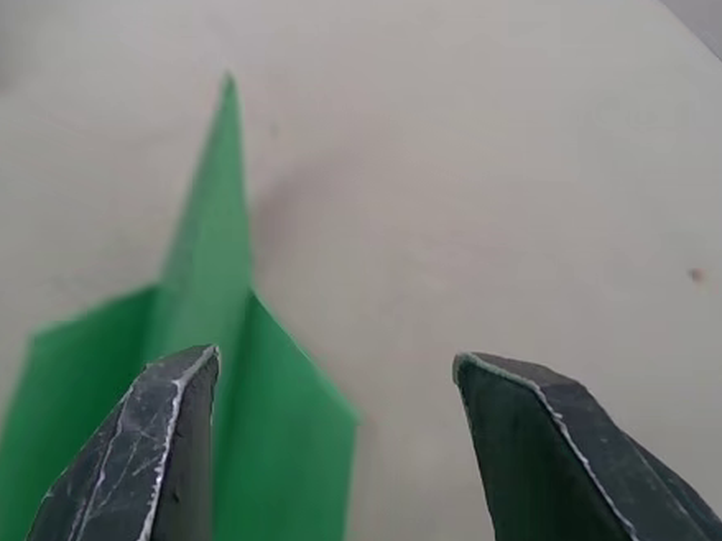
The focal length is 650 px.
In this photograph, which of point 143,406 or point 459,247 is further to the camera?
point 459,247

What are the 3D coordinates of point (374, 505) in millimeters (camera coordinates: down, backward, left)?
(49, -133, -3)

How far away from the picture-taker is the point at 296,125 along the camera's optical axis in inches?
6.79

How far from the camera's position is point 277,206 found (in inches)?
6.37

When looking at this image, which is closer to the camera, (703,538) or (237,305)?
(703,538)

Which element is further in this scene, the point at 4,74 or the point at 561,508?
the point at 4,74

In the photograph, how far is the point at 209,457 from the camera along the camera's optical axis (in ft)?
0.271

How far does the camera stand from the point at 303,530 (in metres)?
0.127

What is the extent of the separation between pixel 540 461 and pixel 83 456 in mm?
50

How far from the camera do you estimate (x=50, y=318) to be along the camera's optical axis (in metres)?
0.142

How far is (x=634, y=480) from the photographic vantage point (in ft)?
0.217

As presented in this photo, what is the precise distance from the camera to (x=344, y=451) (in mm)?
138

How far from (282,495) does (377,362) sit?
3.9 cm

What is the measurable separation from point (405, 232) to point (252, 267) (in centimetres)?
3.9

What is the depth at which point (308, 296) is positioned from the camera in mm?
153

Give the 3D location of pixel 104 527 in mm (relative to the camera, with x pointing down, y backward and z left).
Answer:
(24, -57, 24)

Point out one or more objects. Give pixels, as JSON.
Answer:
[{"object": "green paper", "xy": [214, 328]}]

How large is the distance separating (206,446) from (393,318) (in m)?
0.079
